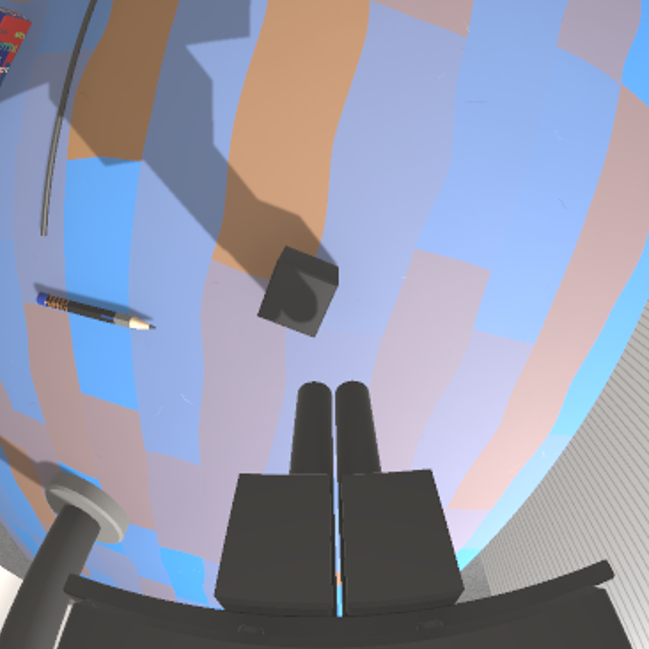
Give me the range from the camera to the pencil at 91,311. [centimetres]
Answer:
18.3 centimetres.
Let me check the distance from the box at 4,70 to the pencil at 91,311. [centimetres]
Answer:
16.5 centimetres.
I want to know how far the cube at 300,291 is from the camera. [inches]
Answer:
6.0 inches.
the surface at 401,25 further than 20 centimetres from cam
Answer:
No.
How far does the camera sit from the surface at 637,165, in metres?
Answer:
0.139 metres.
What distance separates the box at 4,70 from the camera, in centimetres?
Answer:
12.0 centimetres.
